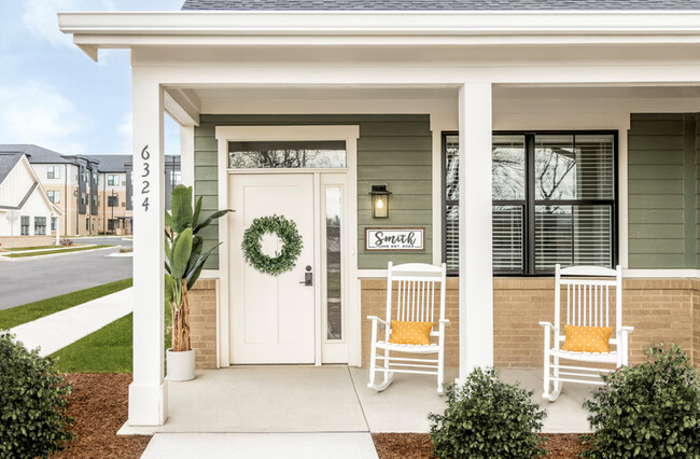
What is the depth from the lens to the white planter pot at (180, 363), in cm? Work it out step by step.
Opposite edges: (180, 351), (180, 382)
Actual size parallel to the image plane ≈ 28.1 cm
Apparent size = 382 − 351 = 31 px
Focal length ≈ 540 px
Distance from the camera = focal length × actual size ÷ apparent size = 540 × 28.1 ÷ 31 = 489.5 cm
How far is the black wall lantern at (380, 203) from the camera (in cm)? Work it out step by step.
Opposite edges: (380, 184), (380, 219)
Actual size parallel to the image plane ≈ 34.0 cm
Apparent size = 219 − 184 = 35 px
Distance from the camera = focal length × actual size ÷ apparent size = 540 × 34.0 ÷ 35 = 524.6 cm
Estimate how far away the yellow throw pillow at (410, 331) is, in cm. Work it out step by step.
Opposite edges: (391, 331), (430, 333)
Actual size parallel to the image plane ≈ 33.9 cm
Apparent size = √((430 − 391)² + (333 − 331)²) = 39 px
Distance from the camera = focal length × actual size ÷ apparent size = 540 × 33.9 ÷ 39 = 469.4 cm
